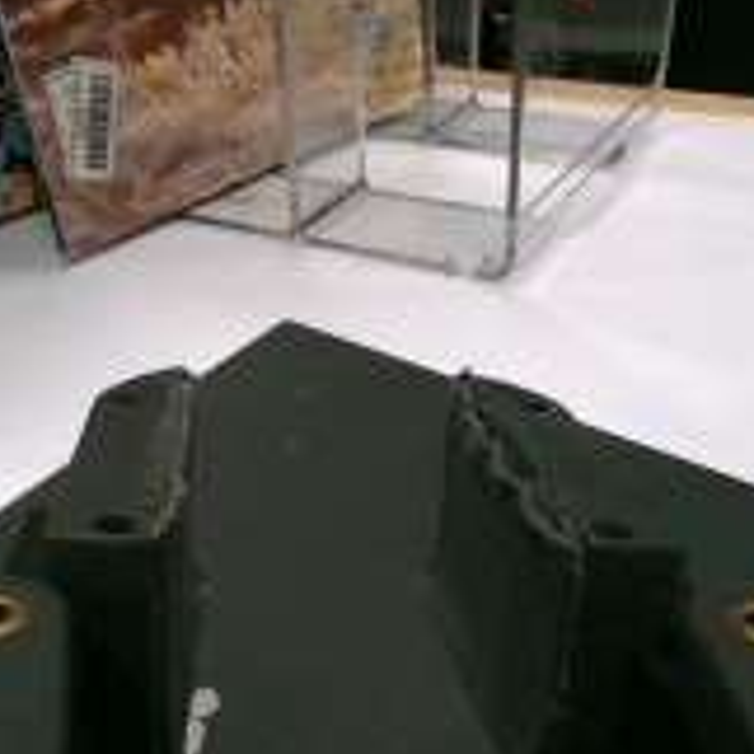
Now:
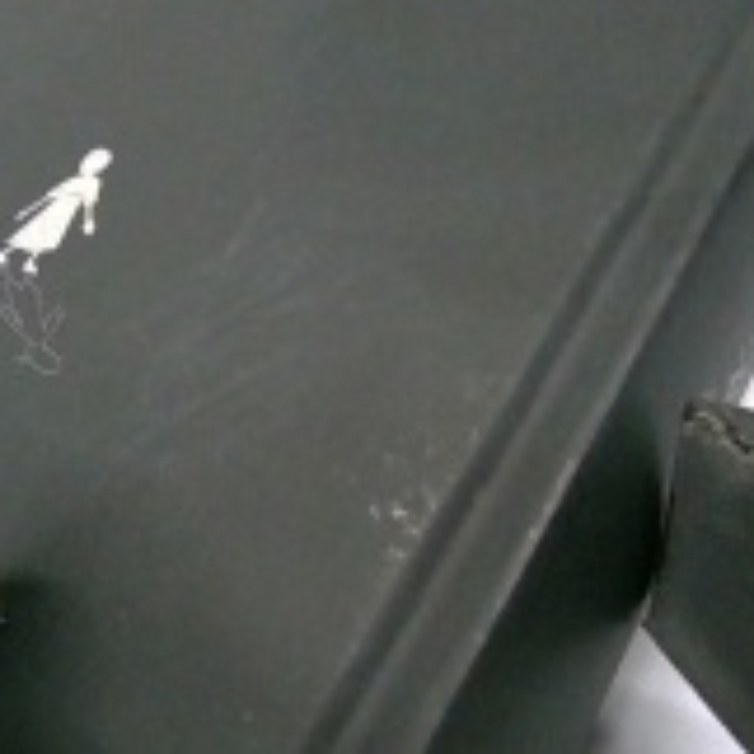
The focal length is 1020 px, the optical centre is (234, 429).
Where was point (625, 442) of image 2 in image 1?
out of view
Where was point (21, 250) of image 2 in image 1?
out of view
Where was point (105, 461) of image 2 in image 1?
out of view
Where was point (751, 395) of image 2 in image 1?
out of view
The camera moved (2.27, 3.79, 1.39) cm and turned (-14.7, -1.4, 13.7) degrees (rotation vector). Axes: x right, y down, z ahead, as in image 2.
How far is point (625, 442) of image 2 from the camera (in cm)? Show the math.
Same point in image 1: out of view, so can't triangulate
Depth by eye ≈ 9.1 cm
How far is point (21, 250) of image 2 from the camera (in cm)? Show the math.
Same point in image 1: out of view, so can't triangulate
Depth by eye ≈ 13.2 cm
